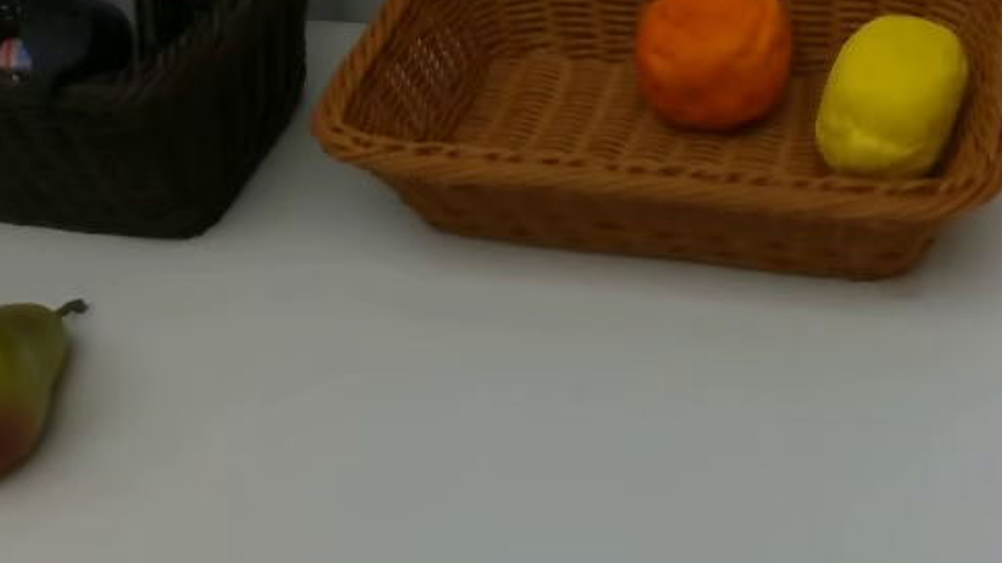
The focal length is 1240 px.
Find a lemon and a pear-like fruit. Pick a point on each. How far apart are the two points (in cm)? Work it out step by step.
Lemon: at (895, 92), depth ≈ 52.5 cm
Pear-like fruit: at (15, 344), depth ≈ 50.3 cm
Offset across the image ≈ 37.2 cm
Depth offset = 52.5 − 50.3 = 2.2 cm
Total distance = √(offset across the image² + depth offset²) = √(37.2² + 2.2²) = 37.3 cm
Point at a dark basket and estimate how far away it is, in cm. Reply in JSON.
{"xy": [143, 150], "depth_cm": 54.1}
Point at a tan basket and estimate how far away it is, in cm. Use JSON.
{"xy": [485, 96], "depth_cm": 64.6}
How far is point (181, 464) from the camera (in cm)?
51.1
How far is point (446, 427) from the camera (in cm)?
51.1
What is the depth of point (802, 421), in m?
0.497
